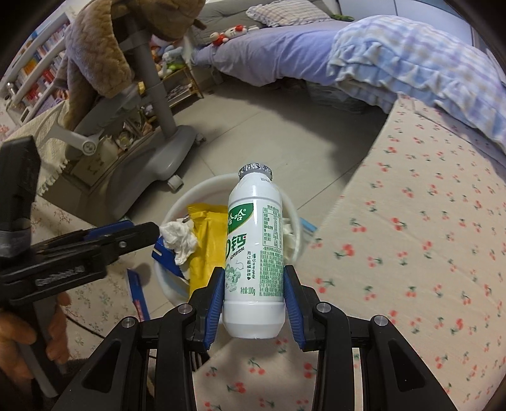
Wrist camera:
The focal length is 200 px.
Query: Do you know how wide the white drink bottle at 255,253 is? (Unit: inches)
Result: 1.3 in.
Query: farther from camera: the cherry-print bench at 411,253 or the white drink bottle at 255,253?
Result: The cherry-print bench.
